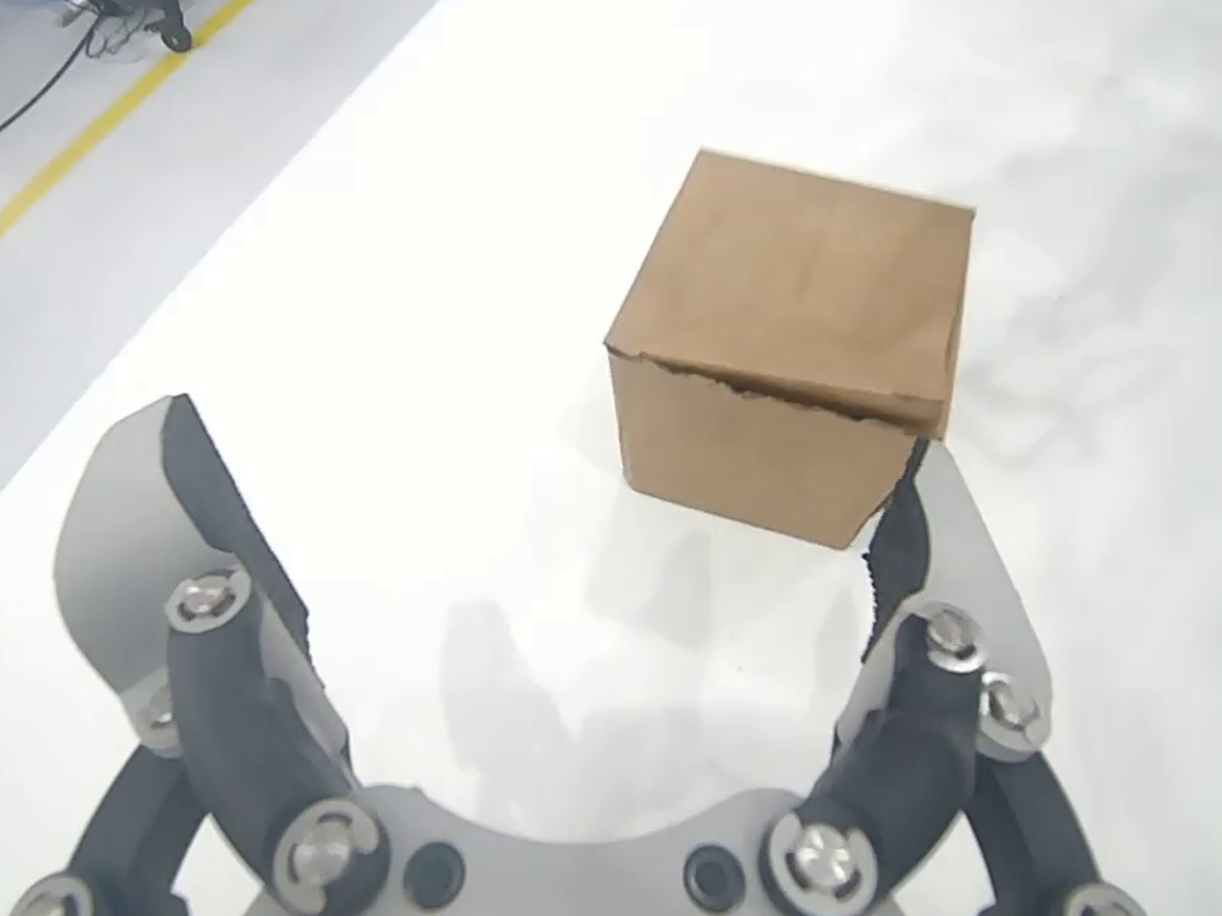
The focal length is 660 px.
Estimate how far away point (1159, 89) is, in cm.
31.1
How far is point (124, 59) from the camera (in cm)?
181.0
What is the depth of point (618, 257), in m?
0.288
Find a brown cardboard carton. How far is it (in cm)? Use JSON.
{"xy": [787, 328], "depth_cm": 16.0}
